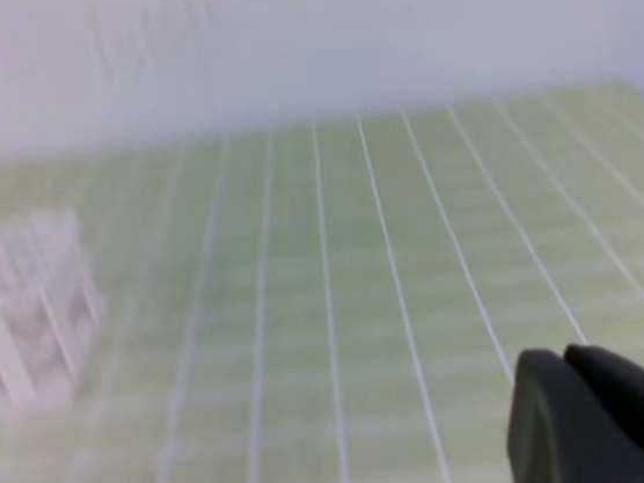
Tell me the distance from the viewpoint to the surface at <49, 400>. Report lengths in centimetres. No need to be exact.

42 cm

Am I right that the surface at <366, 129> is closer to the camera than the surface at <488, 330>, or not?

nope

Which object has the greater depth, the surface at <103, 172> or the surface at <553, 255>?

the surface at <103, 172>

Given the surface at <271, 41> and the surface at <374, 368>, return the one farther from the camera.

the surface at <271, 41>

